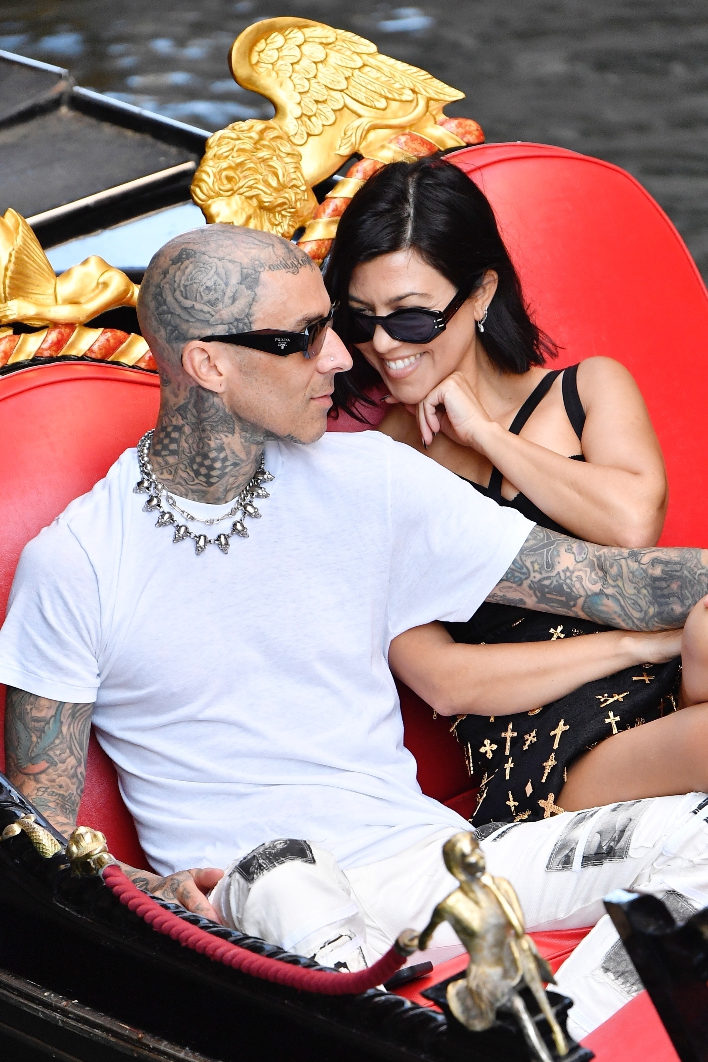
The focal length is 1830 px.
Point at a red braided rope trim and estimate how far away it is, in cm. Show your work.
Location: (241, 953)
Opposite edges: (103, 878), (373, 987)
Apparent size = sqrt((373 - 103)^2 + (987 - 878)^2) = 291 px
Actual size: about 24.9 cm
Depth = focal length * actual size / apparent size = 1830 * 24.9 / 291 = 156.6 cm
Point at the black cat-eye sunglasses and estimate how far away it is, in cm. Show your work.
Location: (280, 339)
Opposite edges: (203, 342), (325, 336)
Apparent size = sqrt((325 - 203)^2 + (342 - 336)^2) = 122 px
Actual size: about 12.8 cm
Depth = focal length * actual size / apparent size = 1830 * 12.8 / 122 = 192.0 cm
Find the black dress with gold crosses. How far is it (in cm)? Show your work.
Location: (566, 722)
Opposite edges: (540, 818), (569, 369)
Apparent size = sqrt((569 - 540)^2 + (818 - 369)^2) = 450 px
Actual size: about 50.0 cm
Depth = focal length * actual size / apparent size = 1830 * 50.0 / 450 = 203.3 cm
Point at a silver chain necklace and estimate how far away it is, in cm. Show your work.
Location: (183, 529)
Opposite edges: (133, 488), (257, 518)
Apparent size = sqrt((257 - 133)^2 + (518 - 488)^2) = 128 px
Actual size: about 13.7 cm
Depth = focal length * actual size / apparent size = 1830 * 13.7 / 128 = 195.9 cm
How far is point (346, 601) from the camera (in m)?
1.990
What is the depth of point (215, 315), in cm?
191.3
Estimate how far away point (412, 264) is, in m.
2.111
